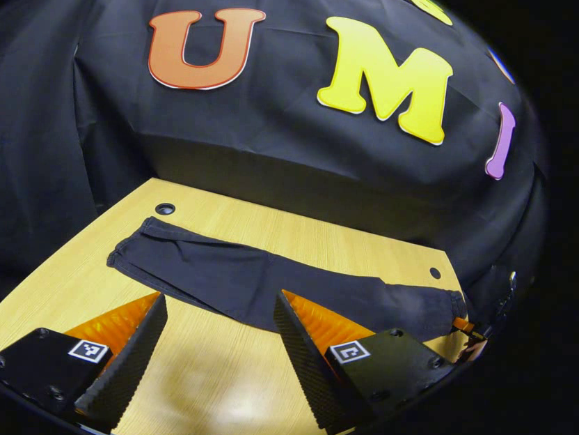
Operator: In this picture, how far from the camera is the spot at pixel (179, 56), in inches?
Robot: 14.7
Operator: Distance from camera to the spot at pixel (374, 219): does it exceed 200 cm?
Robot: No.
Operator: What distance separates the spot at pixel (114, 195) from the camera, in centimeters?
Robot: 60.2
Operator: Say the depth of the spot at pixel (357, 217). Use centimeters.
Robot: 64.1
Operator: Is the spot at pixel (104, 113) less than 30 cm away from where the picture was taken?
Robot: No.
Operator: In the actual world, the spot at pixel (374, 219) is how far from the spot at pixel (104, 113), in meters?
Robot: 0.909
